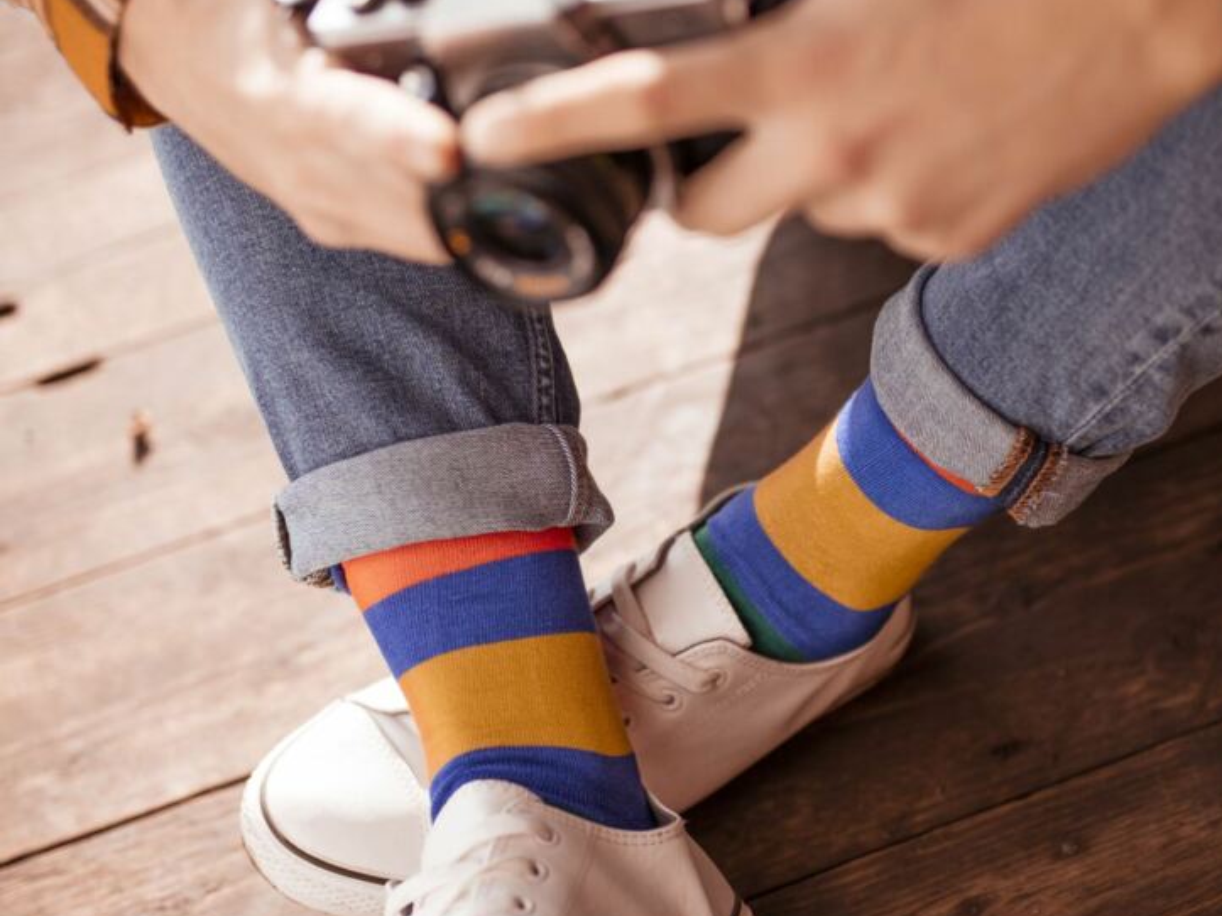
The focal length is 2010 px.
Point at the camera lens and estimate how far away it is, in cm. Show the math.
Location: (541, 223)
Edge pixels: (443, 244), (646, 203)
Span in pixels = √((646 − 443)² + (244 − 203)²) = 207 px
Physical span ≈ 6.2 cm
Distance from the camera = focal length × physical span ÷ span in pixels = 2010 × 6.2 ÷ 207 = 60.2 cm
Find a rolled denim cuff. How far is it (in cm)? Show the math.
Location: (440, 494)
Edge pixels: (278, 523), (587, 470)
Span in pixels = √((587 − 278)² + (523 − 470)²) = 314 px
Physical span ≈ 11.7 cm
Distance from the camera = focal length × physical span ÷ span in pixels = 2010 × 11.7 ÷ 314 = 74.9 cm
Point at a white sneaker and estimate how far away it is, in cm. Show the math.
Location: (666, 702)
Edge pixels: (245, 835), (908, 610)
Span in pixels = √((908 − 245)² + (835 − 610)²) = 700 px
Physical span ≈ 28.9 cm
Distance from the camera = focal length × physical span ÷ span in pixels = 2010 × 28.9 ÷ 700 = 83.0 cm
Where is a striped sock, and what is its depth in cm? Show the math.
Location: (837, 534)
Edge pixels: (741, 612), (935, 467)
Span in pixels = √((935 − 741)² + (612 − 467)²) = 242 px
Physical span ≈ 9.7 cm
Distance from the camera = focal length × physical span ÷ span in pixels = 2010 × 9.7 ÷ 242 = 80.6 cm
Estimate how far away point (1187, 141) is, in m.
0.660
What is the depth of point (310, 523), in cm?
76.0
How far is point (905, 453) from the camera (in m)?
0.767
